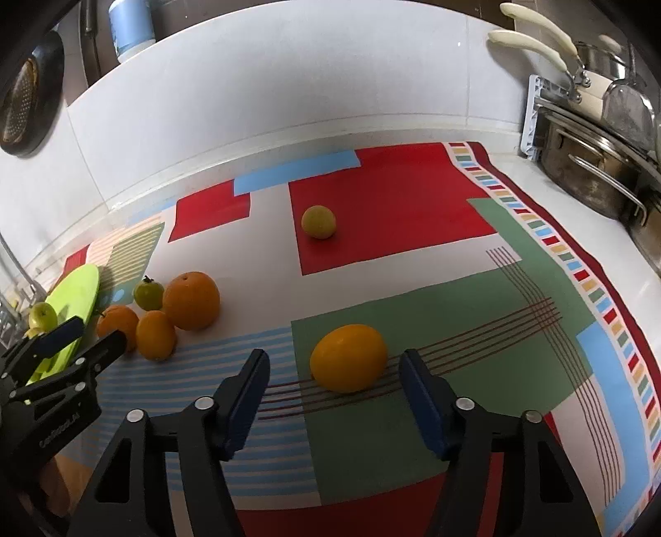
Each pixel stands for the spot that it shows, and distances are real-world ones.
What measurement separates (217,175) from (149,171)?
0.11m

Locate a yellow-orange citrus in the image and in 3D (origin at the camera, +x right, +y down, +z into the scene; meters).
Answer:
(348,357), at (0.006, 0.033, 0.112)

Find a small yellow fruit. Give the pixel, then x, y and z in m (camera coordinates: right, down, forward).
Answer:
(318, 222), at (-0.013, -0.050, 0.201)

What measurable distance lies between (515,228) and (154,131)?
446 mm

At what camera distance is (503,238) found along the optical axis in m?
0.19

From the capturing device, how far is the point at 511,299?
0.15m

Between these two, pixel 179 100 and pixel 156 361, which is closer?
pixel 156 361

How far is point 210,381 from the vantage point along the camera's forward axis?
0.14m

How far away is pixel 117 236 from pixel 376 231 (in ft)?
1.22

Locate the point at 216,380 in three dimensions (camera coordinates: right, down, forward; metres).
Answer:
(-0.072, 0.059, 0.137)

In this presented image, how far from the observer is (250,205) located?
0.884ft

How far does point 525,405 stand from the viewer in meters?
0.10

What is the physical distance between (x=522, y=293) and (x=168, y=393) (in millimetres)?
258

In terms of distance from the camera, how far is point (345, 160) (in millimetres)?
292

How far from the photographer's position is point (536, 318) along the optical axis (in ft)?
0.45

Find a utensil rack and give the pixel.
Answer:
(532, 119)

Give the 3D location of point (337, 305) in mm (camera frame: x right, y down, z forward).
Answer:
(2, 14, 166)

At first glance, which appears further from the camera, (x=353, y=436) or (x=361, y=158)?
(x=361, y=158)

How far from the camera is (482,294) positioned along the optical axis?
156mm

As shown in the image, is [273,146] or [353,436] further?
[273,146]
